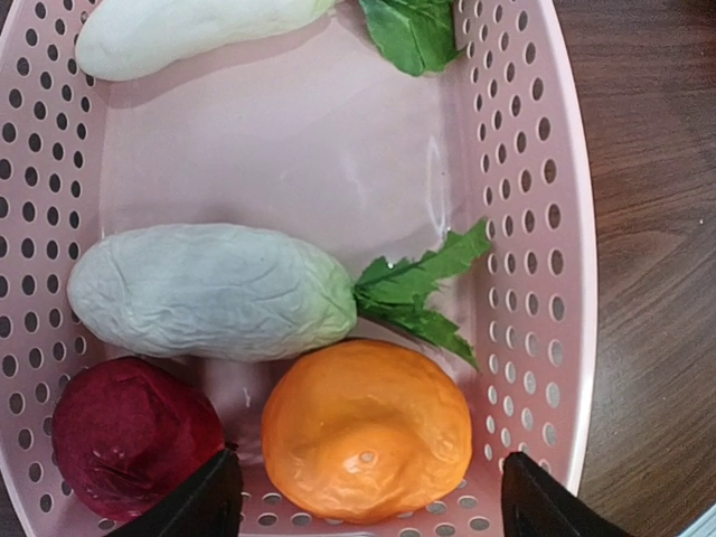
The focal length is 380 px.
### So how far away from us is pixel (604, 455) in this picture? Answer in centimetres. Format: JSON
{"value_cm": 19.2}

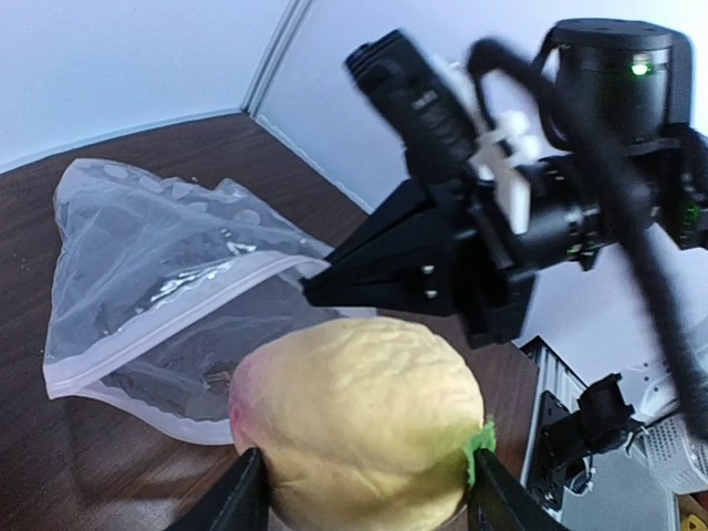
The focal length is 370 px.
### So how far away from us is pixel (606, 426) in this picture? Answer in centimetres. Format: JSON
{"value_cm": 36.0}

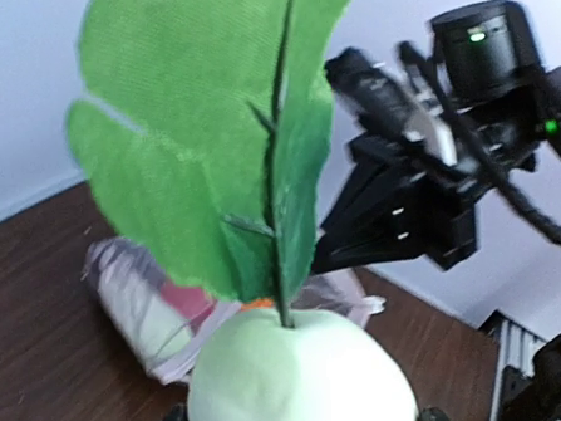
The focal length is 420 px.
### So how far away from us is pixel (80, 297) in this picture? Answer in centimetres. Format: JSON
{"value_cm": 45.9}

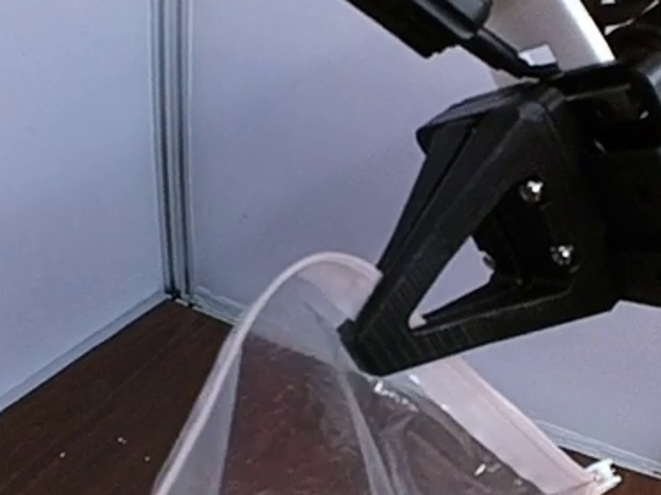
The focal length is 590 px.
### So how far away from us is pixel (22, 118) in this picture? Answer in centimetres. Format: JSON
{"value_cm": 52.2}

